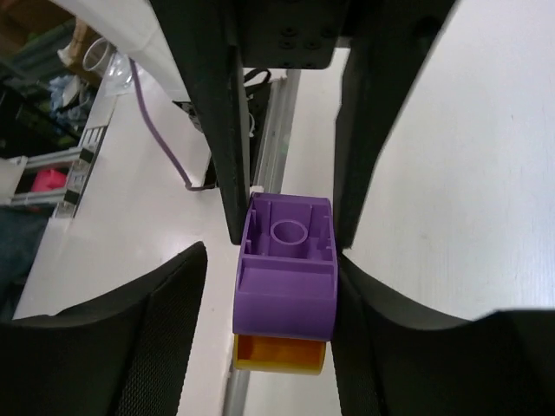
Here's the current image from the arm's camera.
Prompt: camera to the yellow lego located at <282, 355> distance pls
Response: approximately 4.9 inches

Prompt: The purple lego located at <286, 269> — how wide is it in reality?
Response: approximately 1.2 inches

